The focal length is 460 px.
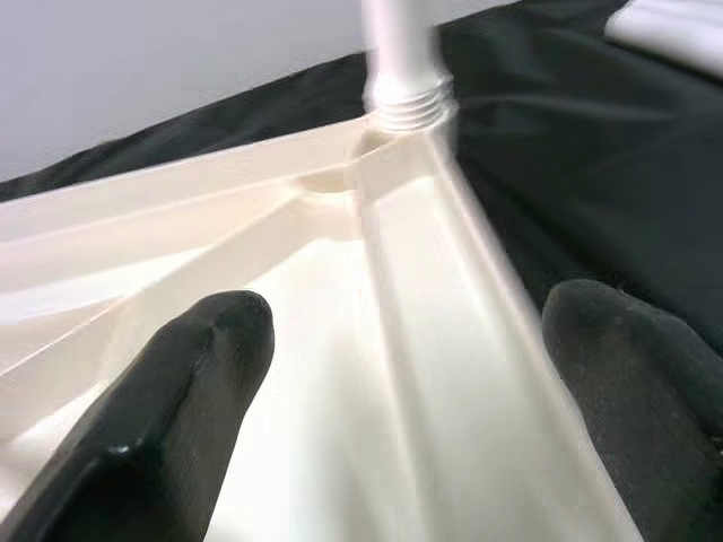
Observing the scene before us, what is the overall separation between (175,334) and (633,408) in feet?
0.24

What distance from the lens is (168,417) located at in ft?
0.19

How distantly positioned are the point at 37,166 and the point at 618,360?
0.63 meters

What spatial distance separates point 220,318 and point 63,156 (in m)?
0.57

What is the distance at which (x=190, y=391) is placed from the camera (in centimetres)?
6.3

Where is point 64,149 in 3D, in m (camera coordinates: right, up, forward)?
(-0.345, 0.138, 0.521)

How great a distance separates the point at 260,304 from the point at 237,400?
0.076 ft

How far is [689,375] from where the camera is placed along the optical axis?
0.06 metres

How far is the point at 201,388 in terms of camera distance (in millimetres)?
65

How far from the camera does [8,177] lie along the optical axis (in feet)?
1.70

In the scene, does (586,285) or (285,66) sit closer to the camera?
(586,285)

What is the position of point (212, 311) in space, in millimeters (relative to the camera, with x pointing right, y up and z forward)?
(-27, -7, 80)

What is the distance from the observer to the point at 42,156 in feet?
1.70

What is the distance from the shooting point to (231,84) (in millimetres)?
535

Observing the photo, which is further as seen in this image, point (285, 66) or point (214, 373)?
point (285, 66)

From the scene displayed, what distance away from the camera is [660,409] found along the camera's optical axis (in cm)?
6.5

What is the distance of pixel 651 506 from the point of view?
0.07m

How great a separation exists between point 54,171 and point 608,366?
0.60m

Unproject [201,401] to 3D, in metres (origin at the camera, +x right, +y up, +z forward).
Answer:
(-0.024, -0.019, 0.065)

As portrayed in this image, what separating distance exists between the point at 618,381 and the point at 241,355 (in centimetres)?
6.5
